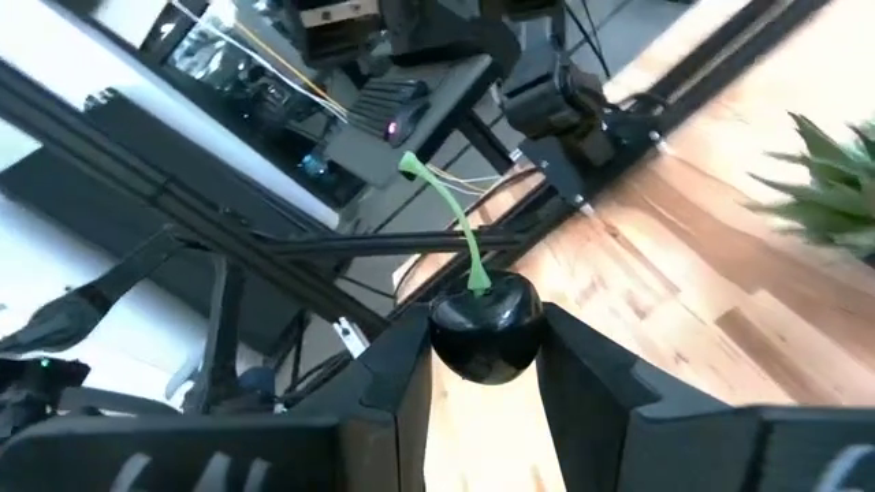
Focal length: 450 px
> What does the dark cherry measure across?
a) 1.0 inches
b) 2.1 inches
a
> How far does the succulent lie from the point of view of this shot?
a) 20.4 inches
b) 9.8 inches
b
